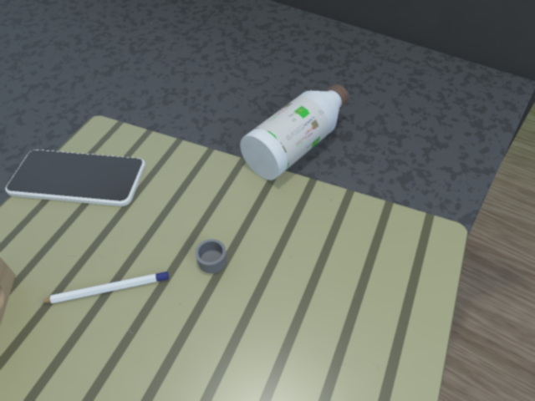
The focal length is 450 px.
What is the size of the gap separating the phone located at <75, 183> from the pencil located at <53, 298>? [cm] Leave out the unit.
10
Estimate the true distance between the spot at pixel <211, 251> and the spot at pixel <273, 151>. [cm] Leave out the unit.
13
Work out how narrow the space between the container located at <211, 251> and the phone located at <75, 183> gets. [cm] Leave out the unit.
11
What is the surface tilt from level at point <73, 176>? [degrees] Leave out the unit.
0
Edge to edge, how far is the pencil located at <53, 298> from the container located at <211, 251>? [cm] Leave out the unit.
3
